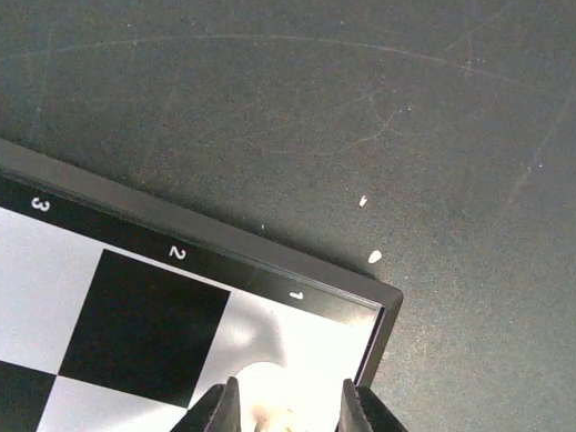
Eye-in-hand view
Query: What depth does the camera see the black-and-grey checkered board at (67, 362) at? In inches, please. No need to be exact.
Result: 4
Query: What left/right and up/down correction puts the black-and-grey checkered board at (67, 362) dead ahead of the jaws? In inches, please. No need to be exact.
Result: left: 2, up: 0
